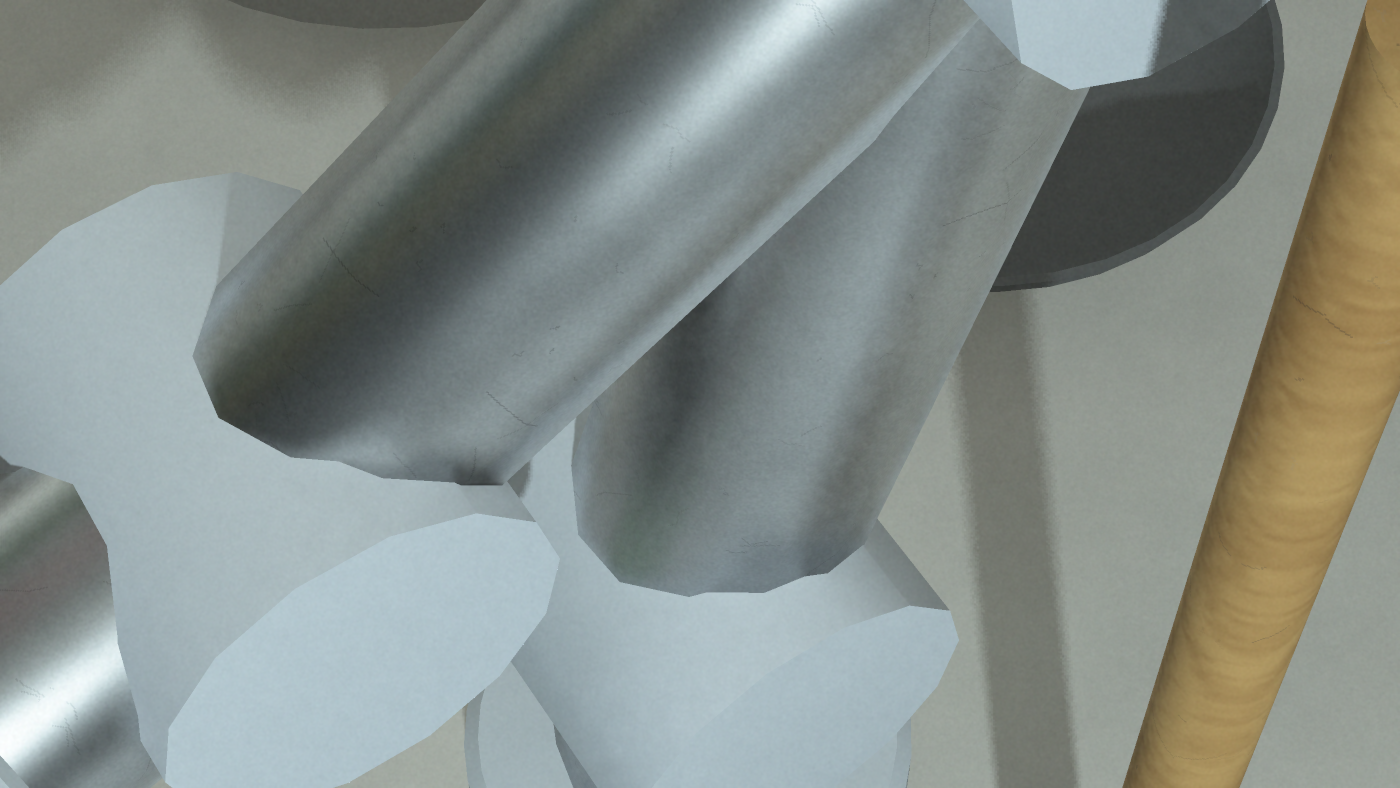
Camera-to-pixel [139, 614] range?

It's 0.514 metres away.

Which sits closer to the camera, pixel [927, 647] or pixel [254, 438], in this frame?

Pixel [254, 438], it seems.

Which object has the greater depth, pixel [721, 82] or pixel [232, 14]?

That would be pixel [232, 14].

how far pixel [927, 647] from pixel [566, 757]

0.117 metres or so.

